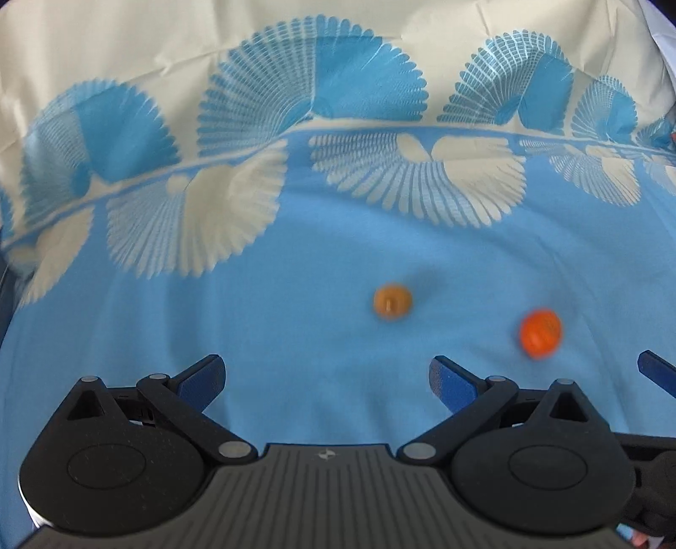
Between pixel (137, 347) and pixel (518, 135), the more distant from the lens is pixel (518, 135).
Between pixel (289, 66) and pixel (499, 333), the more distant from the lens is pixel (289, 66).
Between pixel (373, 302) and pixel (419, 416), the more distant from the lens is pixel (373, 302).
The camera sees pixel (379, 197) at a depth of 29.4cm.
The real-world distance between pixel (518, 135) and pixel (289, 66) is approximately 31.4cm.
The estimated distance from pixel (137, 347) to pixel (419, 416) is 22.8cm.
